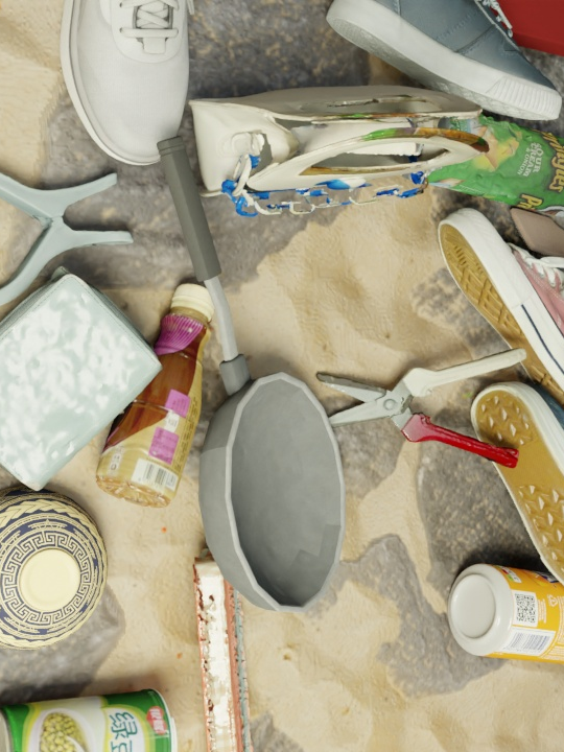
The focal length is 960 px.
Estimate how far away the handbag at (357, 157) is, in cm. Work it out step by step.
Edges: (199, 171), (481, 137)
True size ≈ 20.7 cm
Apparent size = √((481 - 199)² + (171 - 137)²) = 284 px
Distance from the camera = focal length × true size / apparent size = 960 × 20.7 / 284 = 70.0 cm
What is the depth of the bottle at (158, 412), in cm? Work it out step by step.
Edges: (200, 285), (128, 501)
True size ≈ 16.7 cm
Apparent size = √((200 - 128)² + (501 - 285)²) = 228 px
Distance from the camera = focal length × true size / apparent size = 960 × 16.7 / 228 = 70.3 cm
